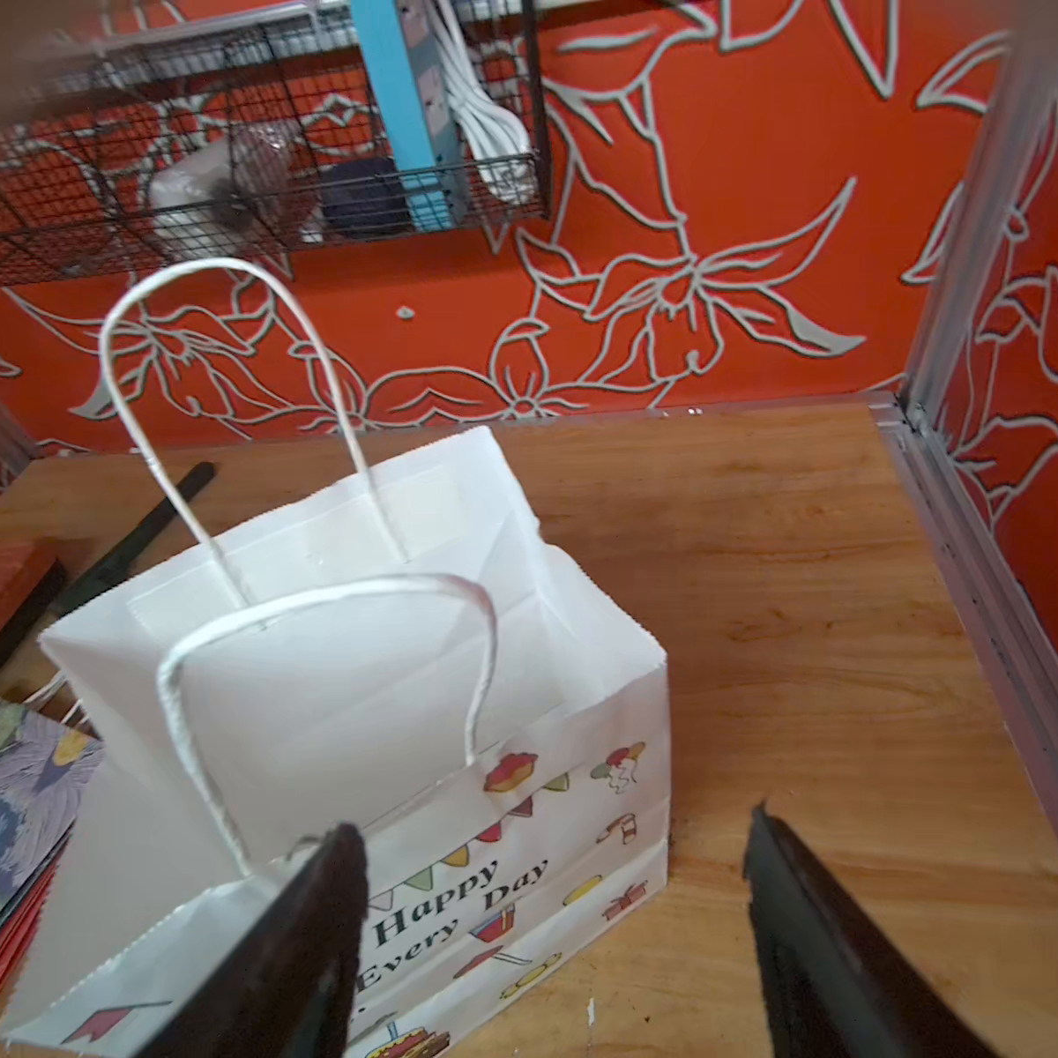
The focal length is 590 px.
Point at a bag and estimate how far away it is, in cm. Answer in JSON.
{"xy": [509, 813], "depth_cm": 22.9}
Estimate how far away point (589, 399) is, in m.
0.748
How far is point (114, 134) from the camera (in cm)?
57.0
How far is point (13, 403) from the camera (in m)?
0.816
